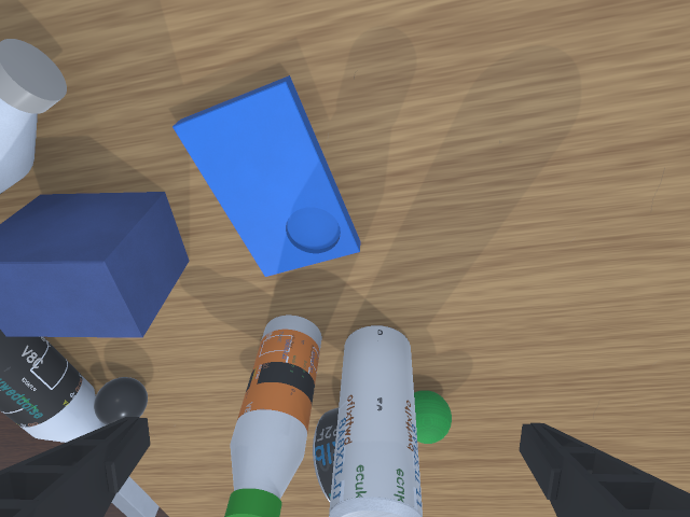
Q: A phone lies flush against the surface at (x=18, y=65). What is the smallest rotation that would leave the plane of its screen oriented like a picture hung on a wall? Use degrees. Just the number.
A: 0
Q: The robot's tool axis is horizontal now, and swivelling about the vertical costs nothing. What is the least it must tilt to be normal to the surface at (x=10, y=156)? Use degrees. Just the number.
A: 20
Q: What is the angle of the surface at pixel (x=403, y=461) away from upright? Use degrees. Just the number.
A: 0
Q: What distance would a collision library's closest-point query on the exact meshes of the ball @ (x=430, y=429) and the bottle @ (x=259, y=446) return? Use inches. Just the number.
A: 3.4
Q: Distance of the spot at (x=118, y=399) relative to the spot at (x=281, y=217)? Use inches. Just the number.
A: 9.3
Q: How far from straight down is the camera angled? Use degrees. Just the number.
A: 37
